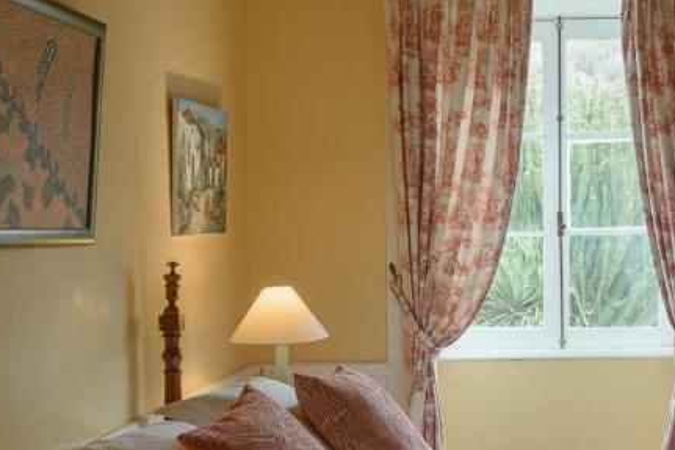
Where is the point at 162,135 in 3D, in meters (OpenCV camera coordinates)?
(-0.66, -0.34, 4.33)

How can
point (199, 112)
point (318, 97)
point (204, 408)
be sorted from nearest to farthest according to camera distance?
1. point (204, 408)
2. point (199, 112)
3. point (318, 97)

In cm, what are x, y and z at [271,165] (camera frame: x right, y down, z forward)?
(-32, -29, 553)

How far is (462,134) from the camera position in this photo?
526 centimetres

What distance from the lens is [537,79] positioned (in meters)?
5.52

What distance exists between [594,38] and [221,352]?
2.45 meters

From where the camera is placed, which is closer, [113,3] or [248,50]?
[113,3]

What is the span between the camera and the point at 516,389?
537 centimetres

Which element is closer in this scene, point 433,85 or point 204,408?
point 204,408

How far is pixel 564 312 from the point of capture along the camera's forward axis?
215 inches

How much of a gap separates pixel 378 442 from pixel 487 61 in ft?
7.71

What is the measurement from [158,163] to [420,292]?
1534mm

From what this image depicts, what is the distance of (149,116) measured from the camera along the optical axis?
4.20m

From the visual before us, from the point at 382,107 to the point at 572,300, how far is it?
1380mm

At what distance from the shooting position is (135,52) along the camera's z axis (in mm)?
4071

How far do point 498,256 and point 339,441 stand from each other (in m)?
1.99

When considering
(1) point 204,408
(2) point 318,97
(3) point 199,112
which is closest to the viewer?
(1) point 204,408

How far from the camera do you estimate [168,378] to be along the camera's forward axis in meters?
4.11

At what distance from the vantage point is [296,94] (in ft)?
18.1

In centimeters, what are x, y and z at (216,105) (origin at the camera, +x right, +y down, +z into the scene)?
(-52, -53, 499)

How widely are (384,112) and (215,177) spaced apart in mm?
1002

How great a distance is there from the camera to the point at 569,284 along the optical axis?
5469 mm

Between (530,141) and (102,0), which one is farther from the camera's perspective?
(530,141)
